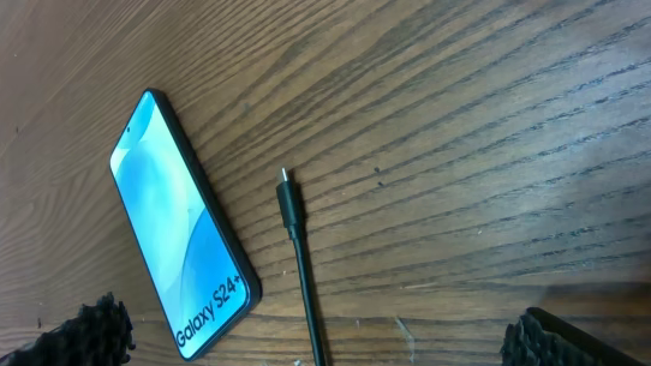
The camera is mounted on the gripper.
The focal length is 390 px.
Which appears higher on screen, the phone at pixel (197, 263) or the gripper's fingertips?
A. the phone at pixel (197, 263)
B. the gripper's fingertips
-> A
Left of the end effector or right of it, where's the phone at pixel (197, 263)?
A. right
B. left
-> B
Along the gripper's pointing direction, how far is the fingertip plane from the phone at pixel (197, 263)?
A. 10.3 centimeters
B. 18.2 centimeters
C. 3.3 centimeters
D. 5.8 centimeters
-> A
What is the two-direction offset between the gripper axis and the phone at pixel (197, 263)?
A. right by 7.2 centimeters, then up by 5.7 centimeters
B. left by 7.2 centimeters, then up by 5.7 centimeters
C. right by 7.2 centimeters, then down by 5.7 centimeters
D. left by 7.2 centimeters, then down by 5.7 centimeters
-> D
